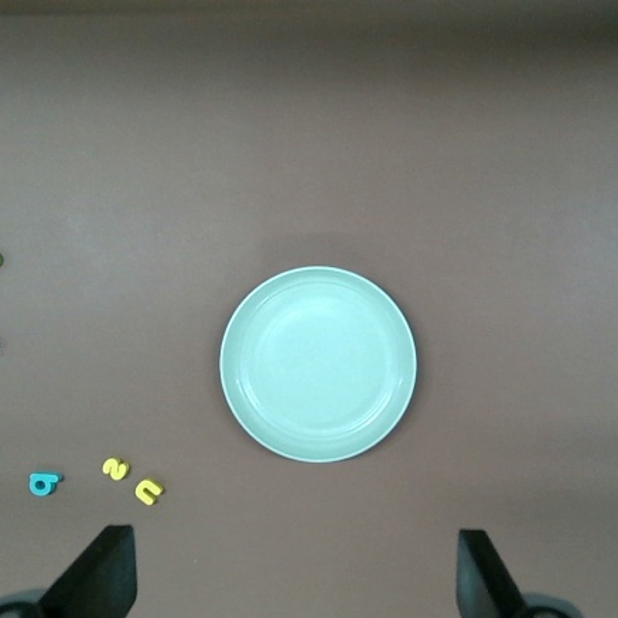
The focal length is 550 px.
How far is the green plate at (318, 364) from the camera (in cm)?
56.1
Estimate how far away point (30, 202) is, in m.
0.585
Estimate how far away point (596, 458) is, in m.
0.569
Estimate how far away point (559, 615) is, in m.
0.105
